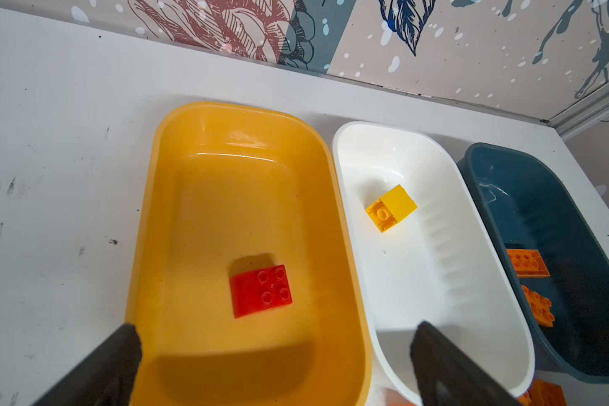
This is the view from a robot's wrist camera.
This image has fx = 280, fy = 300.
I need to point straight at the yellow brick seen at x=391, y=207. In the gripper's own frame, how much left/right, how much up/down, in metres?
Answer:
In the gripper frame, pointing the fingers straight at the yellow brick seen at x=391, y=207 calls for a shift of 0.13 metres to the right and 0.08 metres down.
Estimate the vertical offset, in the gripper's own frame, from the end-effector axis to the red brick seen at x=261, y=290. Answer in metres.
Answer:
The up/down offset of the red brick seen at x=261, y=290 from the tool axis, in the tool frame, is 0.10 metres down.
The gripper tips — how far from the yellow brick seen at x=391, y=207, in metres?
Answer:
0.25 metres.
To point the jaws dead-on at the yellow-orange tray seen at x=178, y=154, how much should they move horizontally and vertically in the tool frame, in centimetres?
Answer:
It's 10 centimetres to the left and 2 centimetres down.
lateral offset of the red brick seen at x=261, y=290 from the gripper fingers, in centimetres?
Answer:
Approximately 1 centimetre to the left.
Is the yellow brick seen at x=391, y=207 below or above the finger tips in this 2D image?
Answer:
The yellow brick seen at x=391, y=207 appears above the finger tips in the 2D image.
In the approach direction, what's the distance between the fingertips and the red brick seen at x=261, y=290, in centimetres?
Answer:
Roughly 11 centimetres ahead of the tips.
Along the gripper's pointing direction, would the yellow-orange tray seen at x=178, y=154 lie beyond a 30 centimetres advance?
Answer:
Nope.
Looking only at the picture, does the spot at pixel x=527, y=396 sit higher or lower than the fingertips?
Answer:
In the picture, the spot at pixel x=527, y=396 appears lower than the fingertips.
